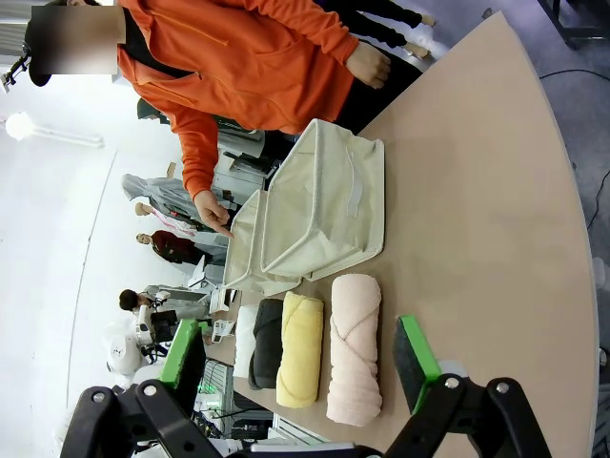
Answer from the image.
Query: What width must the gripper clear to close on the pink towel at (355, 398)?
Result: About 6.6 centimeters.
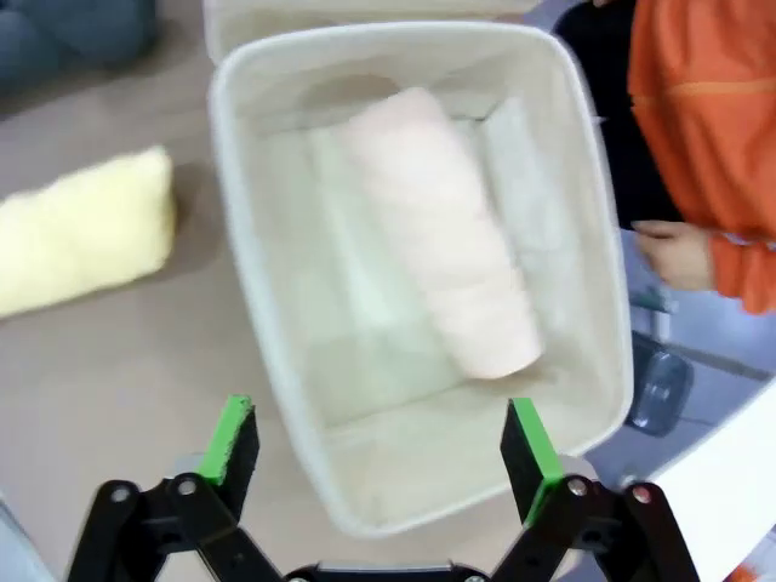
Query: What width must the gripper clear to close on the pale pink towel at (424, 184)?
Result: About 7.0 centimeters.
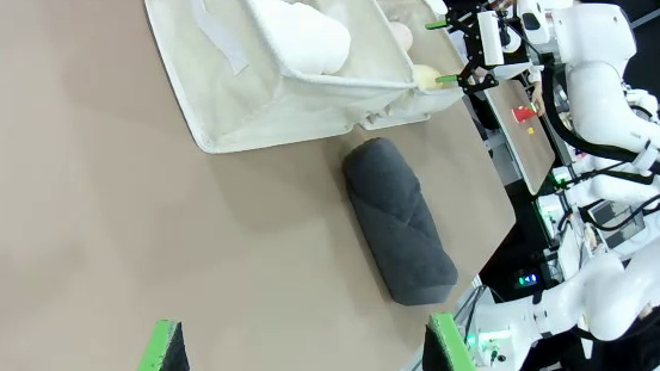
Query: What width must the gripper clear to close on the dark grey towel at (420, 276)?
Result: About 8.9 centimeters.
